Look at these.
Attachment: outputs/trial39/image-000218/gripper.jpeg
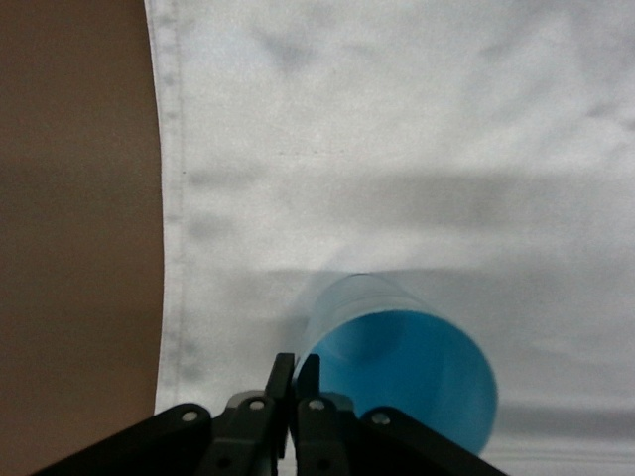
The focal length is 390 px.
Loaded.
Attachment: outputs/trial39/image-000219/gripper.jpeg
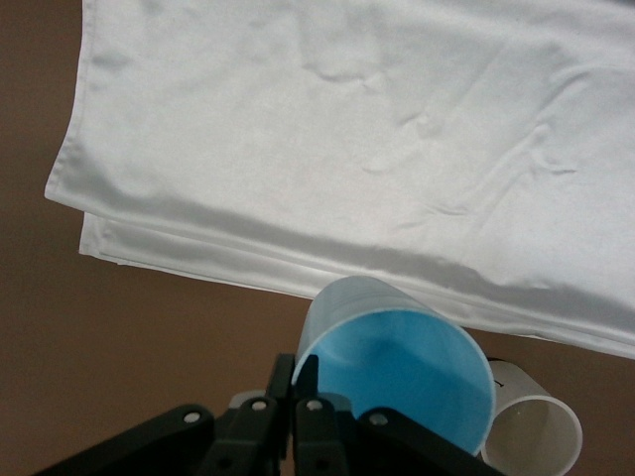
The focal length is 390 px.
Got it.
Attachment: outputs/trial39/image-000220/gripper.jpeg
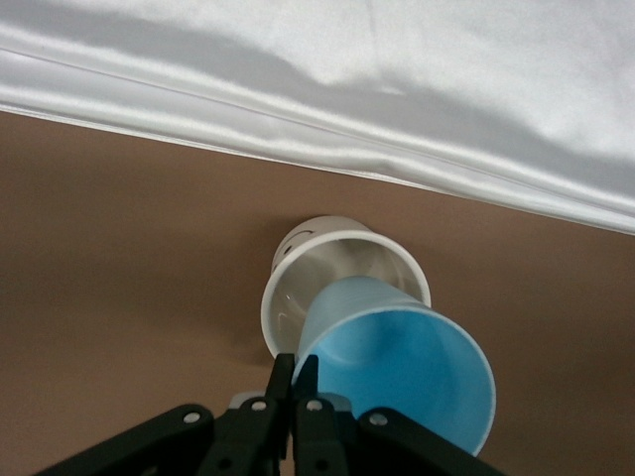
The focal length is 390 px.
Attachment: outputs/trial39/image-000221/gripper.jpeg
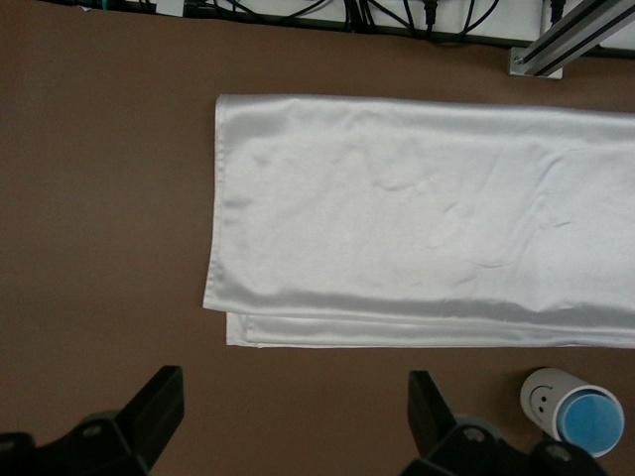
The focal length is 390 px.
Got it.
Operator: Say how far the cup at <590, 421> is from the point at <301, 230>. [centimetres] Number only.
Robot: 45.4
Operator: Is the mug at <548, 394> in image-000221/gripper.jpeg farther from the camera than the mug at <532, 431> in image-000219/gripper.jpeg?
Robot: Yes
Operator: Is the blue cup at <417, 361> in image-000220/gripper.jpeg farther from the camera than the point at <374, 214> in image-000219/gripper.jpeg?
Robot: No
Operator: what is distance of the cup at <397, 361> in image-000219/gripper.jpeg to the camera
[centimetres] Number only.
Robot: 21.2
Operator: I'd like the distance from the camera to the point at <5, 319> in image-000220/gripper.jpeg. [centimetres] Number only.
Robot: 27.6
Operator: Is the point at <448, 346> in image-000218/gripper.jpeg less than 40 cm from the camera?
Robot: Yes
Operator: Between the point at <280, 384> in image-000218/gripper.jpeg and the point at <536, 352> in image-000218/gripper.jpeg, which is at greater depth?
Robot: point at <536, 352> in image-000218/gripper.jpeg
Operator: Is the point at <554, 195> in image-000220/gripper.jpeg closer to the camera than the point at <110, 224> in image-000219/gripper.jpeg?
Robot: Yes
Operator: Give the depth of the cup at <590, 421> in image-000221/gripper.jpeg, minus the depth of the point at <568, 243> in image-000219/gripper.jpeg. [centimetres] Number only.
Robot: 7.9
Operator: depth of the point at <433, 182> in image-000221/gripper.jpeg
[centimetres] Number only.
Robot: 56.4
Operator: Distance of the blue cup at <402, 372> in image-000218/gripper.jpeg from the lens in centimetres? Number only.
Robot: 20.1
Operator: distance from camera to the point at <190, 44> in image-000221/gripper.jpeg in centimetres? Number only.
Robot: 55.2
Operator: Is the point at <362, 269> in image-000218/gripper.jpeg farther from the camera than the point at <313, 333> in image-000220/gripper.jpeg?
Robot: Yes
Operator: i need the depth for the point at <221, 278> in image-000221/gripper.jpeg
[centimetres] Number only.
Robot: 54.6
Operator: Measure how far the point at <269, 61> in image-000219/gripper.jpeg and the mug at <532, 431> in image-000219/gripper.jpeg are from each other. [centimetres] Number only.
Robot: 47.1
